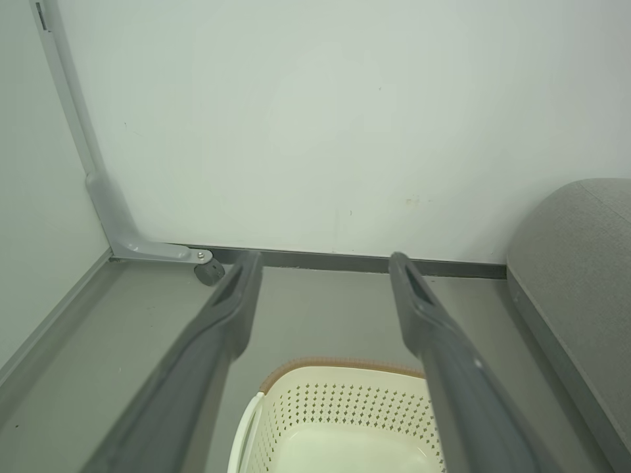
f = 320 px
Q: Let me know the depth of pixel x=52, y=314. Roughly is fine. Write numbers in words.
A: Fifty-three centimetres
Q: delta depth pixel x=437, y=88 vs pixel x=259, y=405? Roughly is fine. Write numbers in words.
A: Seventeen centimetres
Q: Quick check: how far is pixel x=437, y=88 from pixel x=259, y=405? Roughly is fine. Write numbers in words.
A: Fifty-seven centimetres
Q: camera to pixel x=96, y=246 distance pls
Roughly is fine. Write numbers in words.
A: Sixty-three centimetres
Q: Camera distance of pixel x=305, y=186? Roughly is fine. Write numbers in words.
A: Sixty-six centimetres
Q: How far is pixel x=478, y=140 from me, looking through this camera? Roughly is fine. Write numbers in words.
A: Sixty centimetres
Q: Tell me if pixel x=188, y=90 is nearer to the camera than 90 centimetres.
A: Yes
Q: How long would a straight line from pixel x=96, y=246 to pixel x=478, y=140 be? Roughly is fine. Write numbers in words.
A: Seventy-seven centimetres
